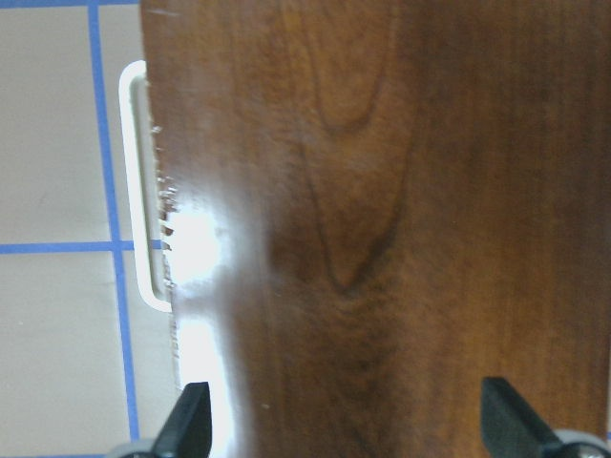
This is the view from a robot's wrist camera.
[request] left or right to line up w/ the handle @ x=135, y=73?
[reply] left
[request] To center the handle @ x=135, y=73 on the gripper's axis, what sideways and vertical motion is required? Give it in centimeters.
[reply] left 12.7 cm and up 14.5 cm
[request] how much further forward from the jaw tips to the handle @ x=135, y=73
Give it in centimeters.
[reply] approximately 14.7 cm
